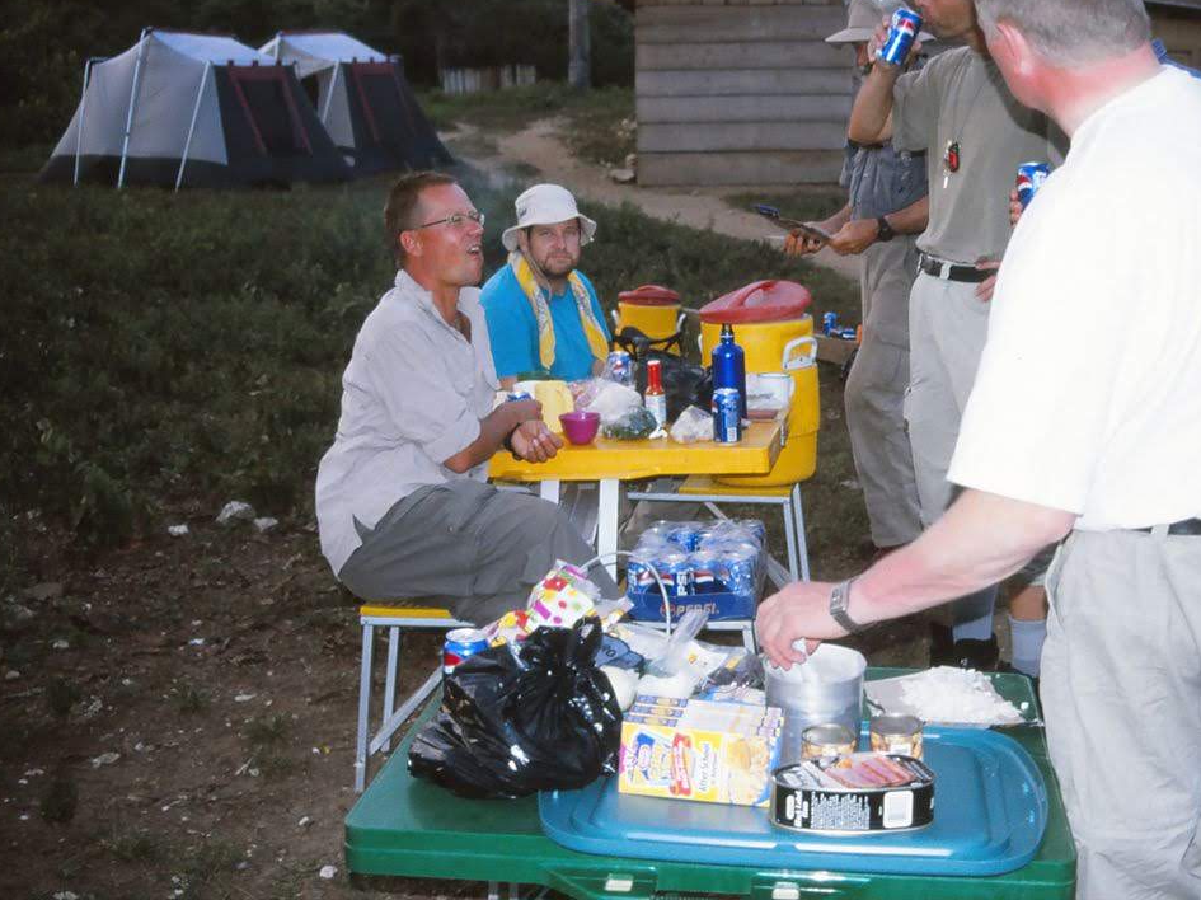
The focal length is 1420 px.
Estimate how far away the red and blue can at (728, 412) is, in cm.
439.5
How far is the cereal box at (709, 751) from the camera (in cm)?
231.8
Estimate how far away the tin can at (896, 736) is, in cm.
240.0
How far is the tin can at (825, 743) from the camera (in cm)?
233.6
